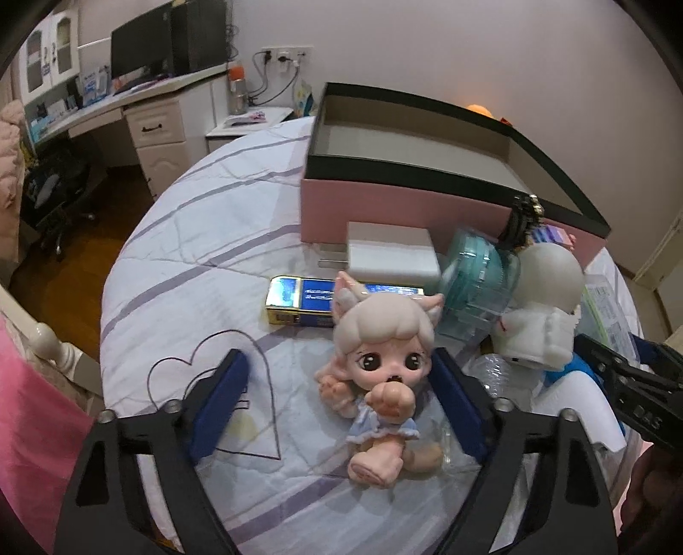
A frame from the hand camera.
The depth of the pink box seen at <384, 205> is 14.1 cm.
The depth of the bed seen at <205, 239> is 15.2 cm.
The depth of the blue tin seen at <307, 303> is 12.0 cm.
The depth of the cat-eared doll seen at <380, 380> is 8.2 cm.
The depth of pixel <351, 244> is 13.7 cm.
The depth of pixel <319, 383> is 10.3 cm.
